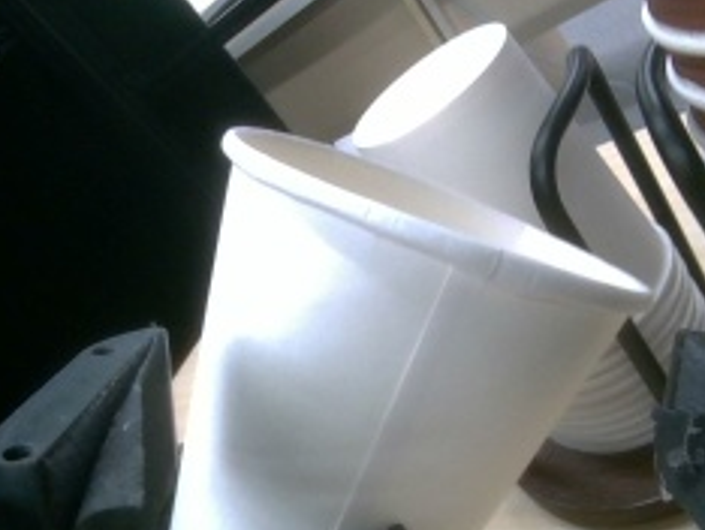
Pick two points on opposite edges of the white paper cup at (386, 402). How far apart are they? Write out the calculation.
Actual span: about 5.8 cm
Edge pixels: (197, 376), (549, 425)
Apparent span = sqrt((549 - 197)^2 + (425 - 376)^2) = 355 px
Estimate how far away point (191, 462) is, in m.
0.116
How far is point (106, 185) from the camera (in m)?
1.360
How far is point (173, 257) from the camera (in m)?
1.439
